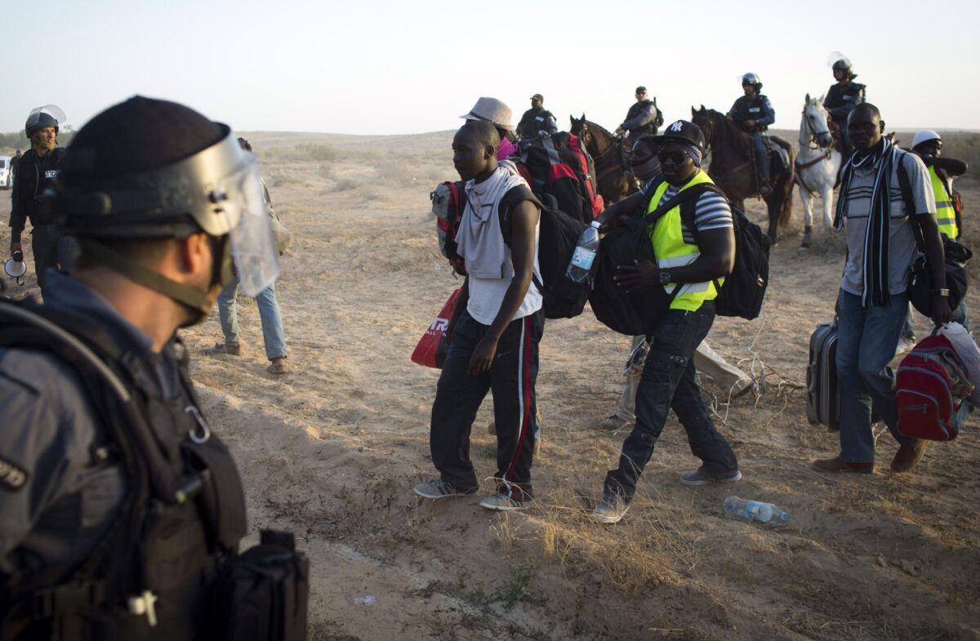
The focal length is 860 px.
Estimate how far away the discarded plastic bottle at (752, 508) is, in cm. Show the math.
Edge pixels: (723, 505), (788, 517)
Real size ≈ 34.6 cm
Size in the image = √((788 − 723)² + (517 − 505)²) = 66 px
Depth = focal length × real size ÷ size in the image = 860 × 34.6 ÷ 66 = 450.8 cm
